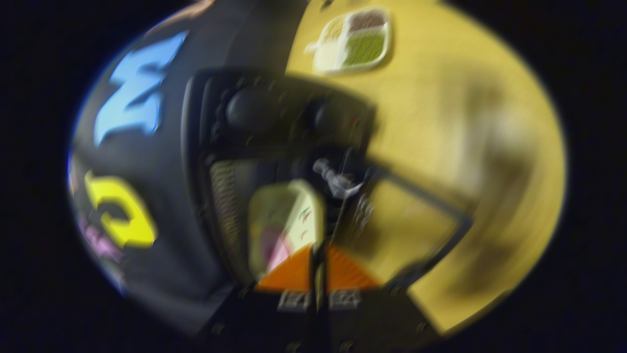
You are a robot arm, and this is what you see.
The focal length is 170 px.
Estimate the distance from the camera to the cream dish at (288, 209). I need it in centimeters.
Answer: about 16.8 cm
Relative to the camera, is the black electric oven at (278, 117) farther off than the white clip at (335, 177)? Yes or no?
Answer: no
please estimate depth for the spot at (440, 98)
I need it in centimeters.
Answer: about 10.6 cm
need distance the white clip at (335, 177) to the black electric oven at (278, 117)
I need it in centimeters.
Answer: about 8.1 cm
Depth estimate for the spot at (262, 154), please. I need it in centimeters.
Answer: about 12.5 cm
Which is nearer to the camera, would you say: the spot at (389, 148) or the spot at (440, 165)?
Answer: the spot at (440, 165)
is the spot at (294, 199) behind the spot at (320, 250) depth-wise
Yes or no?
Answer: yes
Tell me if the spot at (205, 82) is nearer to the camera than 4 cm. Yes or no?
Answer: no
